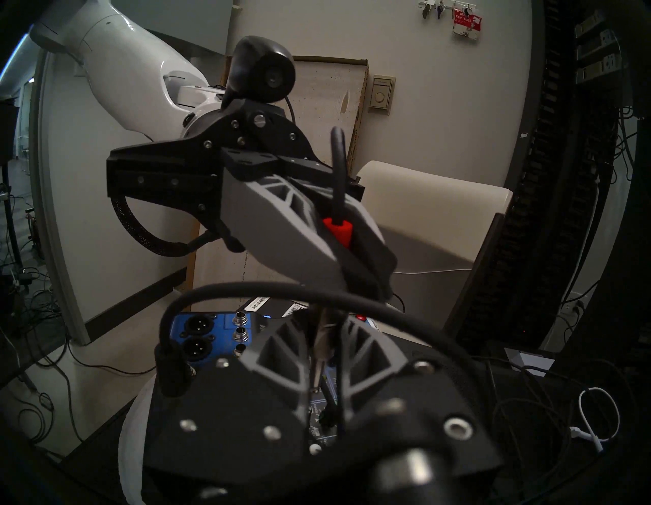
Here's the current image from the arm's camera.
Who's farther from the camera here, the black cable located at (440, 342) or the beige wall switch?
My answer is the beige wall switch.
